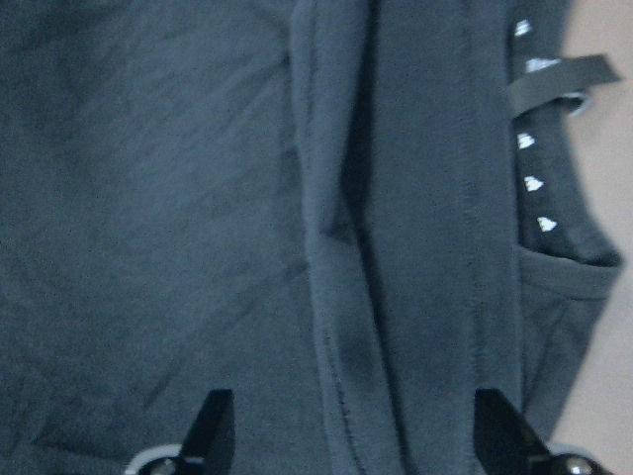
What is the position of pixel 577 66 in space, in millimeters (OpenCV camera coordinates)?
(115, -75, 202)

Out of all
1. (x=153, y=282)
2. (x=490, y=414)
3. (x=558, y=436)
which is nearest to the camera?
(x=490, y=414)

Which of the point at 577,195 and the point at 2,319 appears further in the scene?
the point at 2,319

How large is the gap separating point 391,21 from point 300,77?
0.166 feet

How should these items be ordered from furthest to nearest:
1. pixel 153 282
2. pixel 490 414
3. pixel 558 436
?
pixel 153 282
pixel 558 436
pixel 490 414

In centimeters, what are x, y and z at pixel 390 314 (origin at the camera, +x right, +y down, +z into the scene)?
(3.2, 3.5, 20.5)

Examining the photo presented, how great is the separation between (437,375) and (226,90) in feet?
0.557

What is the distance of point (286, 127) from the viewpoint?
22.9cm

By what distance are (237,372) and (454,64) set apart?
17.6cm

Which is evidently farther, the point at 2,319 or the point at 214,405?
the point at 2,319

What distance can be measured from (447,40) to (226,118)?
4.43 inches

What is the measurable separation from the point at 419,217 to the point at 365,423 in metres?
0.094

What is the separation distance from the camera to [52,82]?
23.8 centimetres

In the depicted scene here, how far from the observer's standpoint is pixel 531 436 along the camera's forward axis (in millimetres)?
110

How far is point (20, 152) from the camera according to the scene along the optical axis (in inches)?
9.33

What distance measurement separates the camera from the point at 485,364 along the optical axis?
193 millimetres

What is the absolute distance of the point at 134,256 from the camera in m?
0.227

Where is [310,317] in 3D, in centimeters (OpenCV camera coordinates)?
(-0.4, 3.9, 21.7)

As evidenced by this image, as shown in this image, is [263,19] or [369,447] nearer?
[369,447]

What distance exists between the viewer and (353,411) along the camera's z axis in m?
0.202

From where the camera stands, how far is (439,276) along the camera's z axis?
202 millimetres

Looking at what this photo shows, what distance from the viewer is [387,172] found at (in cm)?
21.3

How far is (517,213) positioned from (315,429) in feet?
0.439
